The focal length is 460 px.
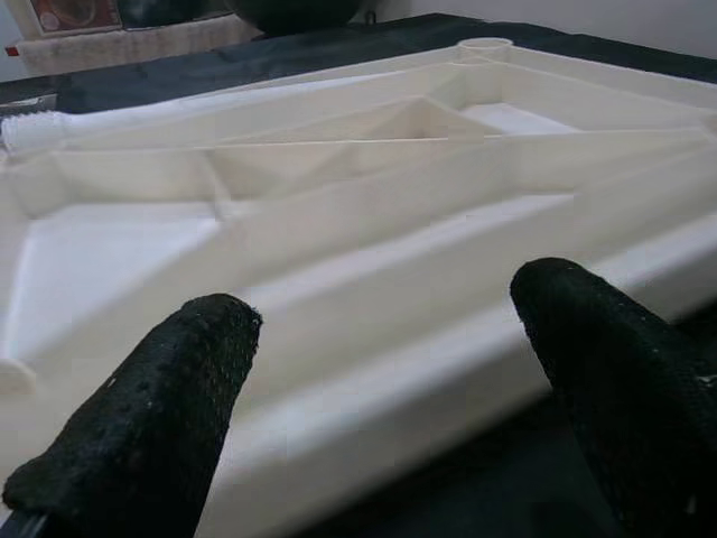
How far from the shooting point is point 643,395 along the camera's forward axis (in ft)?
0.210

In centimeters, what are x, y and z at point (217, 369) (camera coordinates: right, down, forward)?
(-2.5, 1.8, 8.0)

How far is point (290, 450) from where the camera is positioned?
4.27 inches

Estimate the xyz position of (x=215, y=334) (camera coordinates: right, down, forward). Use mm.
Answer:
(-26, 12, 82)

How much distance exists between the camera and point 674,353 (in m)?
0.063

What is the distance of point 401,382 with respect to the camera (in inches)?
4.81

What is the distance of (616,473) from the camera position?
2.75 inches

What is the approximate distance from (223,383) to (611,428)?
65mm

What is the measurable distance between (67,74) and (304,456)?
0.804 metres

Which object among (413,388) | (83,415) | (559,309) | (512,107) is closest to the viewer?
(83,415)

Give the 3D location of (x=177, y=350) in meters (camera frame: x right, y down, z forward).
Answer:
(-0.029, 0.013, 0.072)

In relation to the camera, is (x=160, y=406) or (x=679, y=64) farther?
(x=679, y=64)

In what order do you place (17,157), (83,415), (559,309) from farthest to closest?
(17,157) → (559,309) → (83,415)

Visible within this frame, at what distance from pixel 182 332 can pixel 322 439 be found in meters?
0.052

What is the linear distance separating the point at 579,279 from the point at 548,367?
1.9cm

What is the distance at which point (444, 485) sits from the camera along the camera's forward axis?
0.135 meters

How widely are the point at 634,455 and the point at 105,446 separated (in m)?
0.072

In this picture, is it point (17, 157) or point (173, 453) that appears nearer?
point (173, 453)

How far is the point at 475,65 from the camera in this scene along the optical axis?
1.168 ft

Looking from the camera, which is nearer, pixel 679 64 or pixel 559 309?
pixel 559 309

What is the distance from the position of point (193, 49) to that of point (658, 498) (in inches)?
43.74

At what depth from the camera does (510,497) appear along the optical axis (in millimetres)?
130

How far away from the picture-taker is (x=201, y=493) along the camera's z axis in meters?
0.073
